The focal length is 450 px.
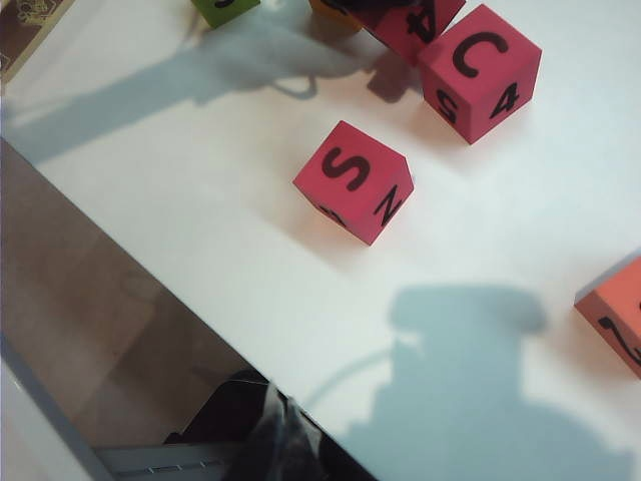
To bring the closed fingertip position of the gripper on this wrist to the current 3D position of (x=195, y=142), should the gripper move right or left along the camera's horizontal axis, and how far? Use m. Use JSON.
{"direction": "left", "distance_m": 0.099}

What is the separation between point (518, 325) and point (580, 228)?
0.227ft

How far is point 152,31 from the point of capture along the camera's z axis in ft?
1.411

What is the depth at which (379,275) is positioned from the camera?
0.303 meters

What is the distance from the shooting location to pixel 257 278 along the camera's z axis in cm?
32.8

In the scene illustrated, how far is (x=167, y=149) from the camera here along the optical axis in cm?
38.6

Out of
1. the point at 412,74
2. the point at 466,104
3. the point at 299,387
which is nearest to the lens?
the point at 466,104

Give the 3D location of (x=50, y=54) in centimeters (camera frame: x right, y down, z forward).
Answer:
(-28.1, -18.8, 46.6)

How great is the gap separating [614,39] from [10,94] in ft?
1.773

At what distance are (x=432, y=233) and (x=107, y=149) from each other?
0.294 m

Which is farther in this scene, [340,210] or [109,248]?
[109,248]

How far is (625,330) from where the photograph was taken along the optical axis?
0.715 feet

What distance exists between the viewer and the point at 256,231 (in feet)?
1.112

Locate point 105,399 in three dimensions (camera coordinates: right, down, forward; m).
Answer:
(-0.578, 0.420, 1.200)

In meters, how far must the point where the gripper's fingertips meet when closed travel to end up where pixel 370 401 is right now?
0.200

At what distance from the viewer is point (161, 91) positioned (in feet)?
1.332

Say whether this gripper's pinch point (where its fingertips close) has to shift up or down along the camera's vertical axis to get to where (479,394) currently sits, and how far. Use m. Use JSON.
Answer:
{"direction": "down", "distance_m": 0.053}

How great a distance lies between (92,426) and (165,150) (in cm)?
109.0

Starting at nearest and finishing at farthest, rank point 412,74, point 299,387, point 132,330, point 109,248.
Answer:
point 299,387, point 412,74, point 132,330, point 109,248

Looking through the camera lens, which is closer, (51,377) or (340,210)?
(340,210)

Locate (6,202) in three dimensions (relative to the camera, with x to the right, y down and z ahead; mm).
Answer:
(-1051, -119, 1502)

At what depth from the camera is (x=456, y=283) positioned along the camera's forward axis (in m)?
0.287

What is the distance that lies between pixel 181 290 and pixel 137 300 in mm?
1003

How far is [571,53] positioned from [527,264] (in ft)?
0.487

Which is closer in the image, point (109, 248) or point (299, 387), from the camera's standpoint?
point (299, 387)

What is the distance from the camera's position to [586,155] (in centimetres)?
28.6

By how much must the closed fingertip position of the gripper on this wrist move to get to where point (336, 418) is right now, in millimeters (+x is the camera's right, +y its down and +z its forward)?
(15, 75, 190)
